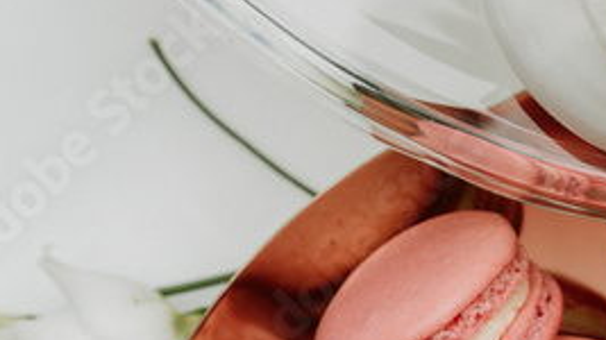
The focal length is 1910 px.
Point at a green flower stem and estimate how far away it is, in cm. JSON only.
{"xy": [225, 128], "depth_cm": 39.2}
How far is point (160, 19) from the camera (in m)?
0.40
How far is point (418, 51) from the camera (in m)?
0.36
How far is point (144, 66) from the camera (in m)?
0.40
